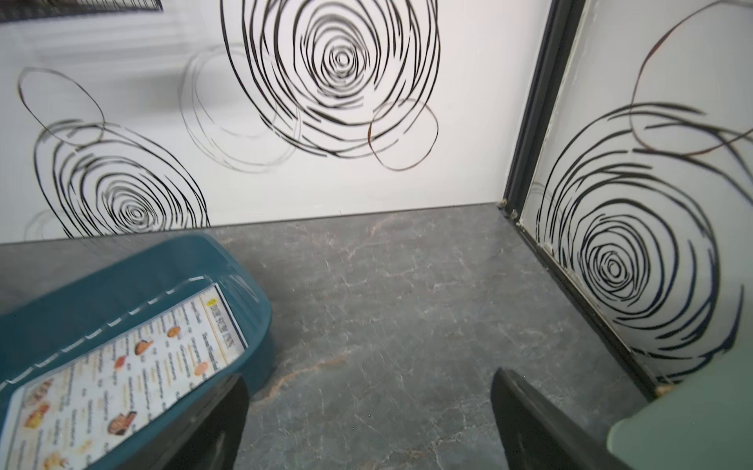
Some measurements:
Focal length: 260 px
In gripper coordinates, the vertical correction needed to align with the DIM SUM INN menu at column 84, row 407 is 16.9 centimetres down.
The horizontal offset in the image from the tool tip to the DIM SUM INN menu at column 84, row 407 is 28.0 centimetres left.
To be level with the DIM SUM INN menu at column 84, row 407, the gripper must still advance 9.5 centimetres.
